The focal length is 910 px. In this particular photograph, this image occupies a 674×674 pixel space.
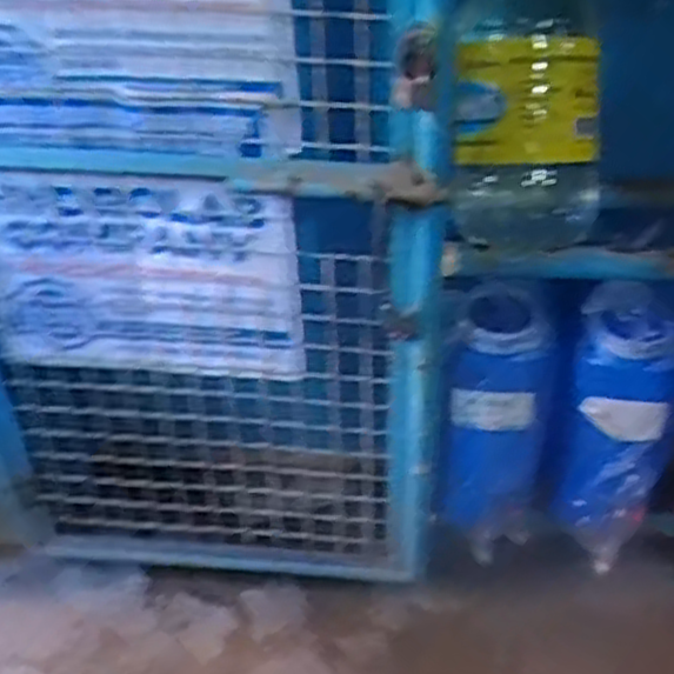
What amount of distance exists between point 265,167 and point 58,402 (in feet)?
1.904

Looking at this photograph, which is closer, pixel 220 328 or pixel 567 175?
pixel 567 175

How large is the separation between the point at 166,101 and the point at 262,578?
0.932 meters

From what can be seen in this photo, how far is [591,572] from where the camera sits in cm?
154.7

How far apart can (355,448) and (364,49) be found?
66.3cm

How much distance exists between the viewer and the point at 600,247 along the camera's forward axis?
125.3cm

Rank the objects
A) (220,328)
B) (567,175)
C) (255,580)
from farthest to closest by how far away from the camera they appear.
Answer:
(255,580) → (220,328) → (567,175)

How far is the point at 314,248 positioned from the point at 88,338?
1.334ft

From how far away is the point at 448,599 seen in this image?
1.645 meters

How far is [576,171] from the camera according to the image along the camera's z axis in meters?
1.233

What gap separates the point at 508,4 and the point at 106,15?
0.517m

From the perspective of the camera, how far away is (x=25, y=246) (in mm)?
1315

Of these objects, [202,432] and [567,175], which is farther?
[202,432]

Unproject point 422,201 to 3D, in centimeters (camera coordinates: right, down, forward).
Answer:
(10.5, -16.6, 111.3)

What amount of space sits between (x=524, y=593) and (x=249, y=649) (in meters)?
0.503

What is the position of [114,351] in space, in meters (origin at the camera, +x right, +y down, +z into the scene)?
(-0.339, 0.022, 1.417)

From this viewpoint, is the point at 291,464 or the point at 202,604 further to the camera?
the point at 202,604

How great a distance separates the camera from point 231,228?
49.04 inches

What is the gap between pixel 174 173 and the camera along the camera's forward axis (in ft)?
3.920

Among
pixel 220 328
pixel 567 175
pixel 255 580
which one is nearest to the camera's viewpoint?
pixel 567 175

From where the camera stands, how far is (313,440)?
4.853 feet

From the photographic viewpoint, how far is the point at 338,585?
1.677m

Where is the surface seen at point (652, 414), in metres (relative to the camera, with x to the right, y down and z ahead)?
(0.472, 0.116, 1.336)
